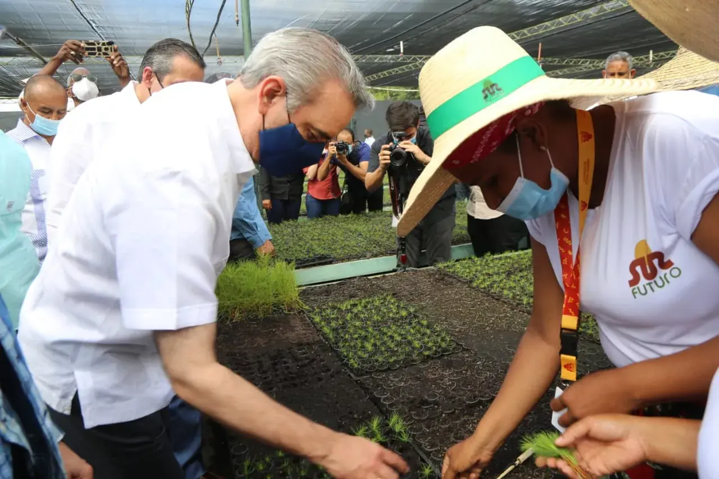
Operator: Along whichever side is longest, how long is the wide-brimmed straw hat at 485,104, in mm? A rough figure will do. Answer in JSON.
Robot: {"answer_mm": 445}
Operator: Work out how far the wide-brimmed straw hat at 485,104 is from the camera's viewpoint. [mm] A rough figure will do. Answer in JSON.
Robot: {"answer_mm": 937}
Operator: How much length does the orange lanyard have, in mm? A rough figure will do. Answer in JSON.
Robot: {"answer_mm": 434}
